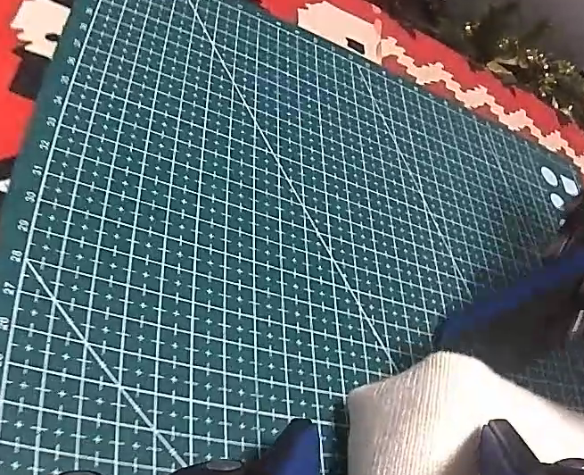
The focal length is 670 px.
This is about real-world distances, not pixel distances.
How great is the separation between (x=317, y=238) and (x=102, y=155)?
0.081 metres

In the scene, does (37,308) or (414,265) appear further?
(414,265)

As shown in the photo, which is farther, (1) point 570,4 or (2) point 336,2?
(1) point 570,4

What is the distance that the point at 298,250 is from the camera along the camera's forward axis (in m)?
0.227

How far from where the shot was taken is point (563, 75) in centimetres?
151.9

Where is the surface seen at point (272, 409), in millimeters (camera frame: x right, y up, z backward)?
(-6, -49, -187)

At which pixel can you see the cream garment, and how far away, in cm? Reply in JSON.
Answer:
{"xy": [448, 445], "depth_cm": 15.7}

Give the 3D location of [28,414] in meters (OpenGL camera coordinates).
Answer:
(-0.066, -0.041, -0.150)

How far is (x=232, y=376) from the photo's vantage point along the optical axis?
0.186 meters

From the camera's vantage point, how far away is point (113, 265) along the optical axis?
0.611ft

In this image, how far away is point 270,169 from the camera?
243 millimetres

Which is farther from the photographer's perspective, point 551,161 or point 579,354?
point 551,161

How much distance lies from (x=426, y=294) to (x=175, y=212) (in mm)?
101

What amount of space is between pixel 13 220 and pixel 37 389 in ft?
0.163

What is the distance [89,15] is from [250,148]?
0.271 feet

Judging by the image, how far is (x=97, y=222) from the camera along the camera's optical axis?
7.55 inches

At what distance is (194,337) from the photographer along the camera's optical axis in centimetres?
18.7

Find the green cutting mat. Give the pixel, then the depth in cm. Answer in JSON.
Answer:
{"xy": [243, 213], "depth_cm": 22.3}

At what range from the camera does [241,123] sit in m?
0.248
